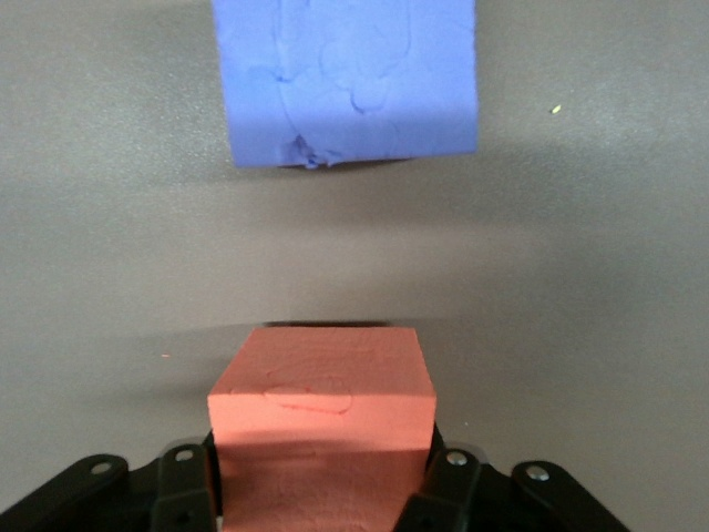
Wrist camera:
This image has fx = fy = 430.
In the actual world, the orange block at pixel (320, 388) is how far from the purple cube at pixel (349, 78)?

About 8.1 centimetres

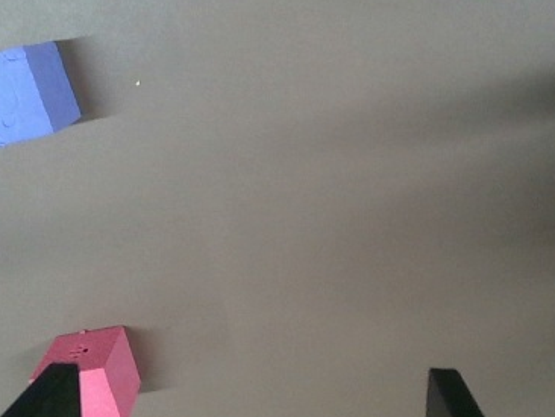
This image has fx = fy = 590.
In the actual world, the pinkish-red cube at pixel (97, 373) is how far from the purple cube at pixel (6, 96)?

About 21.5 centimetres

